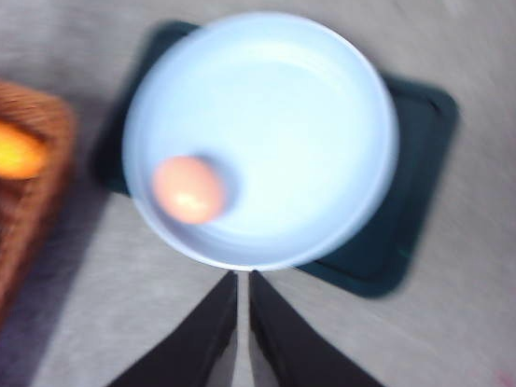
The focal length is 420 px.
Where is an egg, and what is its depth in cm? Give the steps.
Pixel: (188, 189)
Edge pixels: (153, 190), (224, 190)
Size in pixels = 224 - 153 = 71 px
Physical size: about 5.4 cm
Distance = focal length * physical size / size in pixels = 420 * 5.4 / 71 = 31.9 cm
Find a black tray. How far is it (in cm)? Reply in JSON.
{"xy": [370, 264], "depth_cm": 29.4}
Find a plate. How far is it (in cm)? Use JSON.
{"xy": [265, 96], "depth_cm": 33.8}
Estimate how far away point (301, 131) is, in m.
0.325
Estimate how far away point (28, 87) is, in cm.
40.4
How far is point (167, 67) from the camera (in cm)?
34.0
